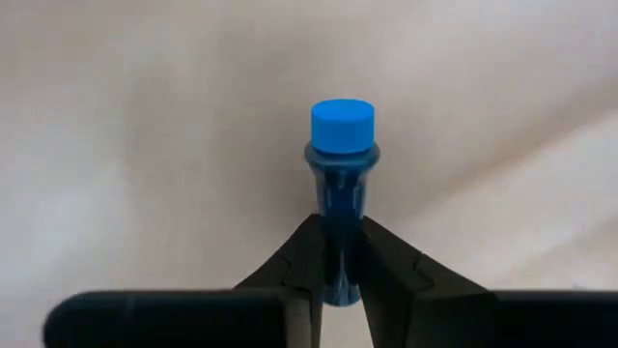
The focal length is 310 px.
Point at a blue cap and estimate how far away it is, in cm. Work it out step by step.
Pixel: (342, 116)
Edges: (312, 126), (373, 126)
Size in pixels = 373 - 312 = 61 px
Physical size ≈ 1.5 cm
Distance from the camera = focal length × physical size / size in pixels = 310 × 1.5 / 61 = 7.6 cm
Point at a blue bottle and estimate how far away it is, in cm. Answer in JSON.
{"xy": [342, 150], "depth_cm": 7.9}
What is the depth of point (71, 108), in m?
0.089
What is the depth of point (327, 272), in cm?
9.4
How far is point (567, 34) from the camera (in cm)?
10.1
